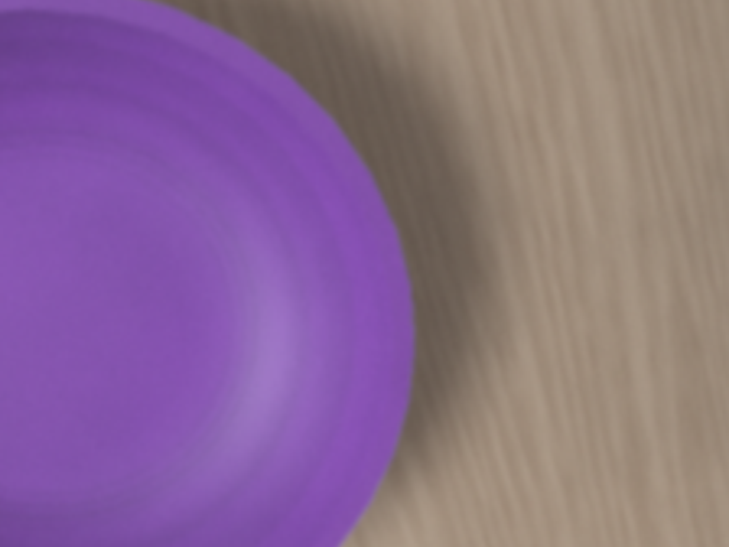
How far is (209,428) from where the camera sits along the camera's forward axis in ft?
0.572

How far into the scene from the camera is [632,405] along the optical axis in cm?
20.0

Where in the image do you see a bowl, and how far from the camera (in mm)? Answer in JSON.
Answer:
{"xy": [24, 336], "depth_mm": 164}

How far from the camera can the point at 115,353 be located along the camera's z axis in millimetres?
169

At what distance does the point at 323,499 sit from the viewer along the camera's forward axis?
6.55 inches
